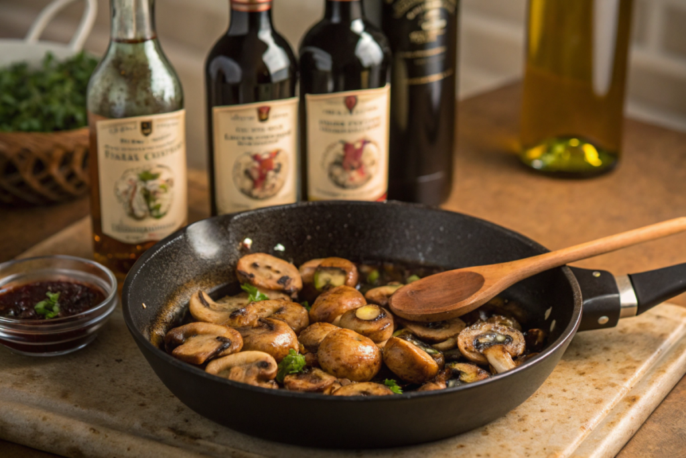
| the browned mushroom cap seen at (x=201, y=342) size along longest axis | 4.4 cm. |
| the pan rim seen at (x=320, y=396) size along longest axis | 25.0 cm. |
